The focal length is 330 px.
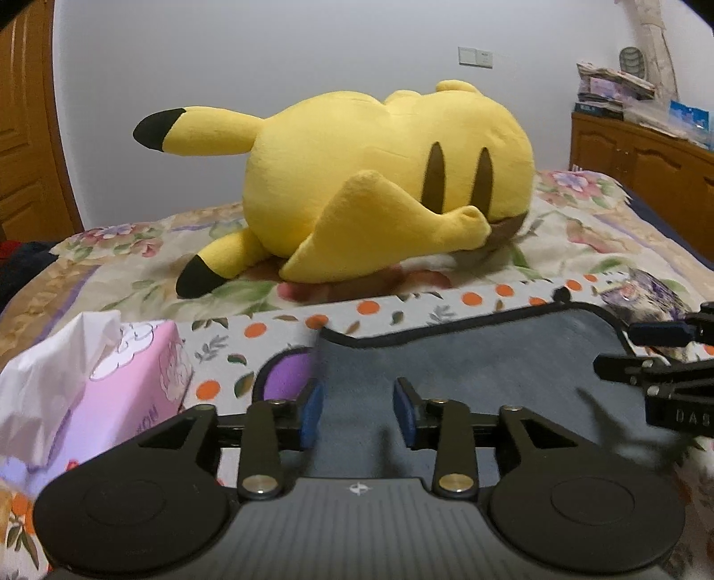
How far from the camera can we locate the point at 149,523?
0.040 metres

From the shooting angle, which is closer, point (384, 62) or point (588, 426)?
point (588, 426)

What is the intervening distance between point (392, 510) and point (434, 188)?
0.362 m

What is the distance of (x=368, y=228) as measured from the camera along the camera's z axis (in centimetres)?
29.4

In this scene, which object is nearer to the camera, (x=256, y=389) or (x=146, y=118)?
(x=256, y=389)

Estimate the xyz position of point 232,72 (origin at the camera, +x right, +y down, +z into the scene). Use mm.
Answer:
(-533, -982, 1040)

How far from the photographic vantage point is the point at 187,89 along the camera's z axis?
1.034 m

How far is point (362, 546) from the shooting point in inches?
1.71

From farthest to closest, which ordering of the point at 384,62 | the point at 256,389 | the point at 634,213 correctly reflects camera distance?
the point at 384,62
the point at 634,213
the point at 256,389

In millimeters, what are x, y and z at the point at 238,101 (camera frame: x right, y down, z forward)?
(-513, -865, 1122)

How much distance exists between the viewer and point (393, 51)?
1.088 m

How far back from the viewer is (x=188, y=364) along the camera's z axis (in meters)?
0.239

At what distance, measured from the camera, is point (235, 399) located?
0.734 ft

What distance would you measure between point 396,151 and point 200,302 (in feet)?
0.957

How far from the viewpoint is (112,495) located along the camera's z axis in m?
0.044

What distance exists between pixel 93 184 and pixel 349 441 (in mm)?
1771

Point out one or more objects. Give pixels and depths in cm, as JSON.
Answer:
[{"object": "pink tissue box", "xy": [130, 388], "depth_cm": 15.7}, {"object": "yellow plush", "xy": [379, 179], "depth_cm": 26.5}, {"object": "floral bedspread", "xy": [594, 232], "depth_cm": 49.1}, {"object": "grey towel", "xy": [469, 357], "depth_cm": 23.6}]

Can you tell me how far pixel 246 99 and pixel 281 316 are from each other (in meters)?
1.266
